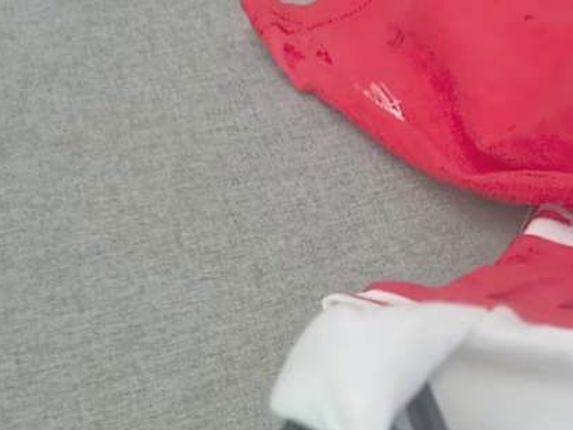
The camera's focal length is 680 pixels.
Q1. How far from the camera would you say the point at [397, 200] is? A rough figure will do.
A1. 9 in.

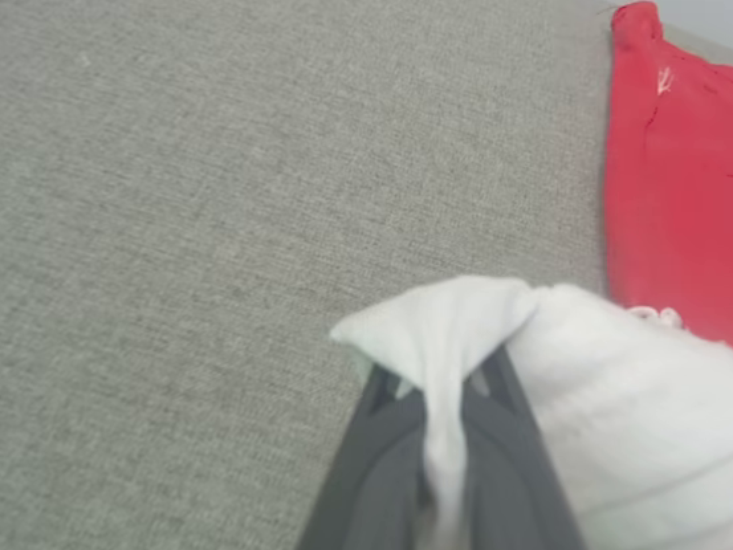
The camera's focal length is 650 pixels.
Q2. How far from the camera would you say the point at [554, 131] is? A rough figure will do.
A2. 10 in.

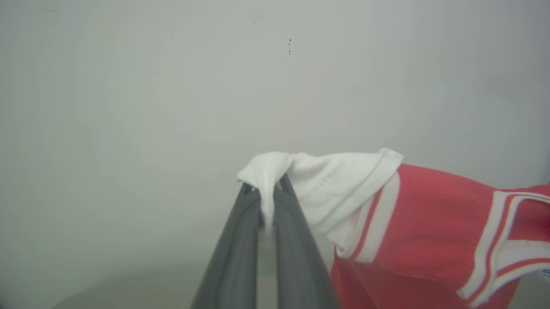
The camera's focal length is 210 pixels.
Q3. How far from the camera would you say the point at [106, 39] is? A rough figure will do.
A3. 17 in.

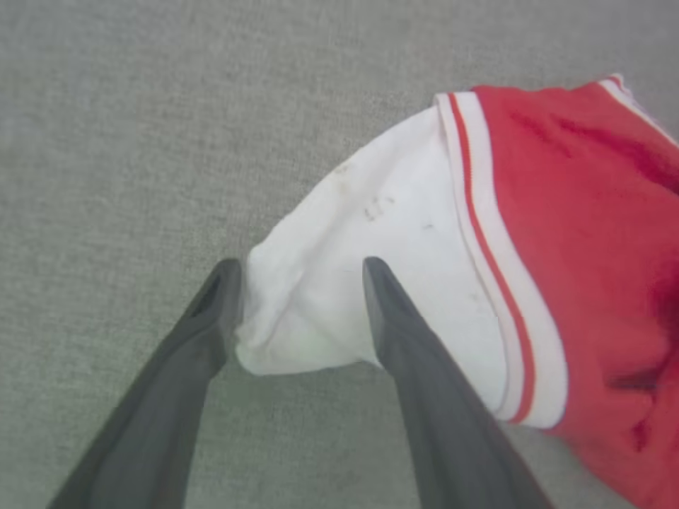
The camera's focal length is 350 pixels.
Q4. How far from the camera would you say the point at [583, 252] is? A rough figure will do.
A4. 6 in.

